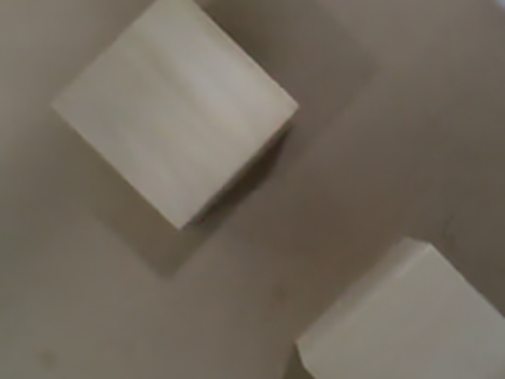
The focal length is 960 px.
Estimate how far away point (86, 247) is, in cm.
38.2
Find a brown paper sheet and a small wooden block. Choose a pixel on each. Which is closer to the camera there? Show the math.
Brown paper sheet: at (52, 337), depth ~ 38.1 cm
Small wooden block: at (176, 105), depth ~ 32.5 cm
Depths: 32.5 < 38.1
Closer: small wooden block
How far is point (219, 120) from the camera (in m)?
0.325
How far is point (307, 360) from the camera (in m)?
0.328
